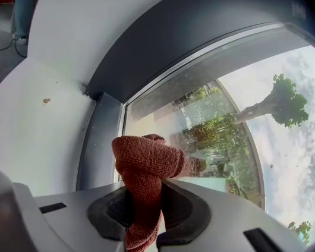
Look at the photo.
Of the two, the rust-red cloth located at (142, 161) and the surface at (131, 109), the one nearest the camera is the rust-red cloth located at (142, 161).
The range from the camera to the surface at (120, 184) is 7 centimetres.
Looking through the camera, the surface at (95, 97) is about 22 centimetres away.
